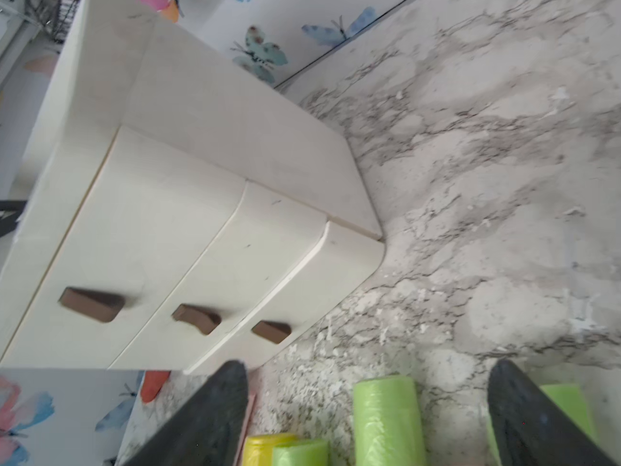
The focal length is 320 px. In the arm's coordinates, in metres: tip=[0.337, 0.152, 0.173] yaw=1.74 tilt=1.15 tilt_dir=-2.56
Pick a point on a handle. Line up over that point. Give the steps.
Handle: at (93, 303)
Spot straight below the gripper: (535, 391)
Gap right in the picture ≈ -0.225 m
Gap up in the picture ≈ 0.048 m
Picture right, in the arm's axes = (cos(yaw), sin(yaw)) = (cos(1.74), sin(1.74)) = (-0.168, 0.986)
Picture up, in the arm's axes = (-sin(yaw), cos(yaw)) = (-0.986, -0.168)
Move = gap right · picture right + gap up · picture up = -0.225 · (-0.168, 0.986) + 0.048 · (-0.986, -0.168) = (-0.010, -0.230) m
New position = tip + move = (0.337, 0.152) + (-0.010, -0.230) = (0.327, -0.078) m
Distance to move = √((-0.010)² + (-0.230)²) = 0.230 m
Already lined up (within 0.02 m)? 0.230 ≥ 0.02, so no
